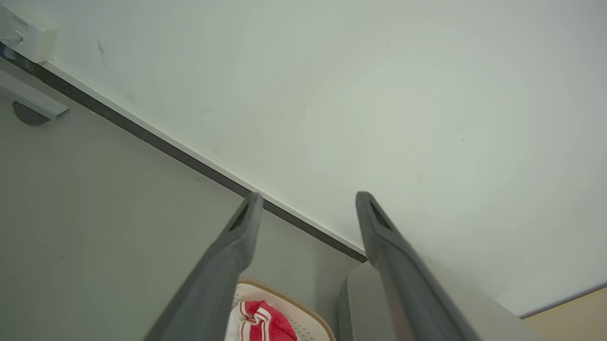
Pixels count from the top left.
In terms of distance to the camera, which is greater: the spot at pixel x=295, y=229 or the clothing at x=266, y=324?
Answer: the spot at pixel x=295, y=229
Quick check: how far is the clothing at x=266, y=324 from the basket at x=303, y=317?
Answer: approximately 8.7 centimetres
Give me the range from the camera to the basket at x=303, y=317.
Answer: approximately 49.3 centimetres
